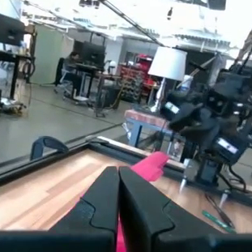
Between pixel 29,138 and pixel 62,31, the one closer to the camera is pixel 29,138.
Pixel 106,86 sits 17.4 feet from the camera.
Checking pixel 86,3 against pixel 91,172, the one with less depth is pixel 91,172.
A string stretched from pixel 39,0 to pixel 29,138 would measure 10.4 feet.
